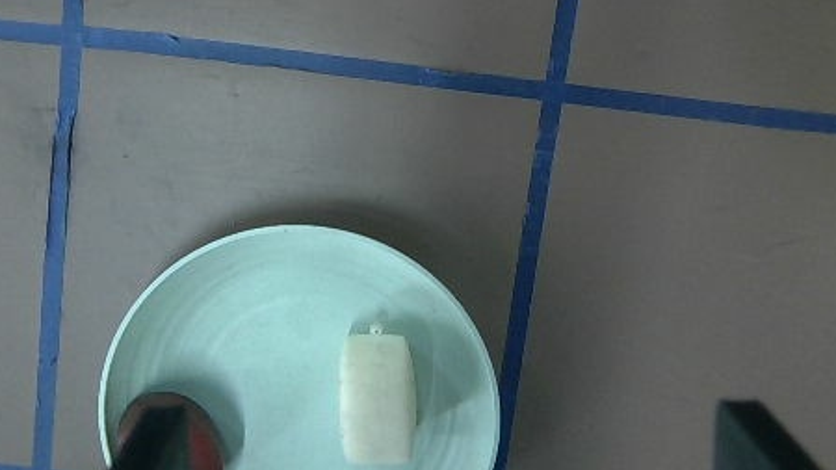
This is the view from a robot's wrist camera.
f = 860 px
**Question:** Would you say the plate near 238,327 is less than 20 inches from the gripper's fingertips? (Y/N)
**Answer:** Y.

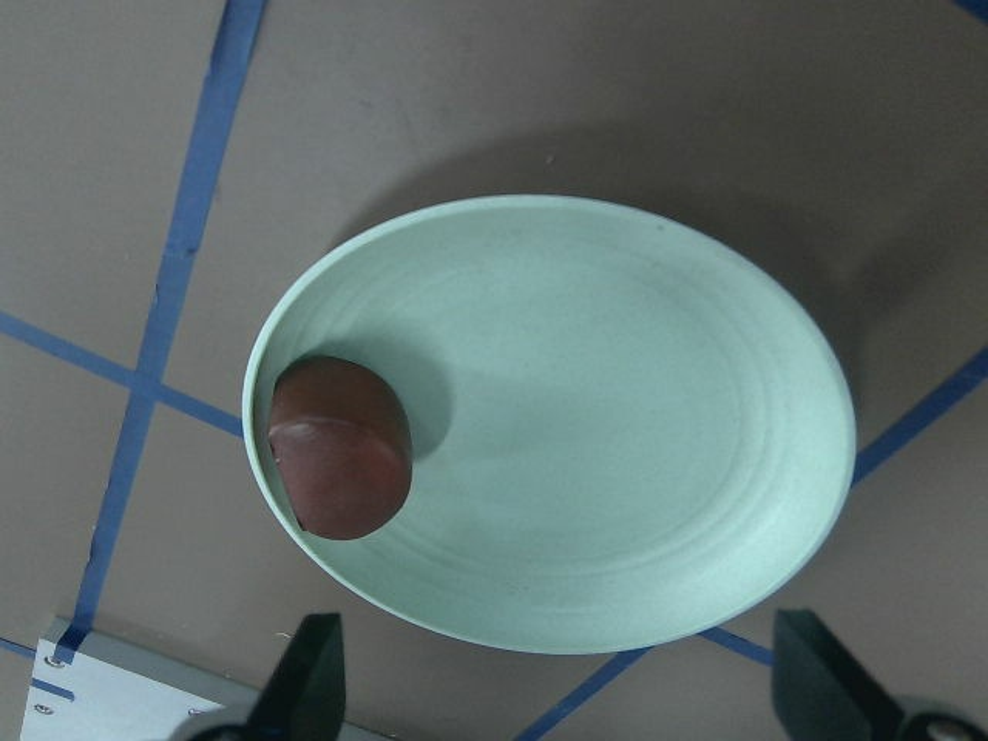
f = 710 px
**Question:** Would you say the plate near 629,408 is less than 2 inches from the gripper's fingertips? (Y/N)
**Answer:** N.

